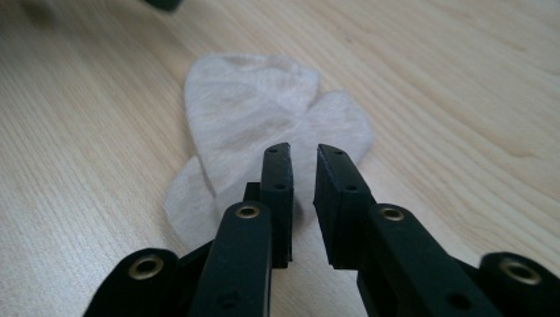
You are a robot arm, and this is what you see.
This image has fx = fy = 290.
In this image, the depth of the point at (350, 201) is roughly 7 centimetres.
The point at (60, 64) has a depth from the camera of 16 centimetres.
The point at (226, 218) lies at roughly 7 centimetres from the camera.
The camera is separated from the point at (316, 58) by 19 centimetres.
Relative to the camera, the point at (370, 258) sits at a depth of 7 centimetres.
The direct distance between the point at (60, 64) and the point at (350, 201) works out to 18 centimetres.
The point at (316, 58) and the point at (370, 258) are 15 centimetres apart.
